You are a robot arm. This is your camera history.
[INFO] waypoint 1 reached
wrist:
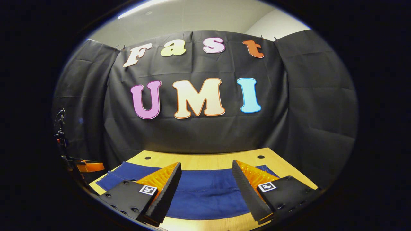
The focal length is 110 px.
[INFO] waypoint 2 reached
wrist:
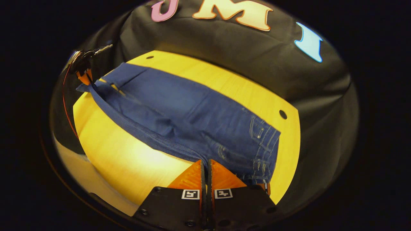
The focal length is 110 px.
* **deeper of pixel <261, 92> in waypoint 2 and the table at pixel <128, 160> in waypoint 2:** pixel <261, 92> in waypoint 2
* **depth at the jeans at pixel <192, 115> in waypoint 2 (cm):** 28.7
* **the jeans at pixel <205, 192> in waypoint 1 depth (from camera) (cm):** 33.7
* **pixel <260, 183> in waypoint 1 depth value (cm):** 7.7
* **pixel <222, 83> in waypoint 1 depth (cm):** 65.2
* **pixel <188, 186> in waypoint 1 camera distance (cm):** 38.1
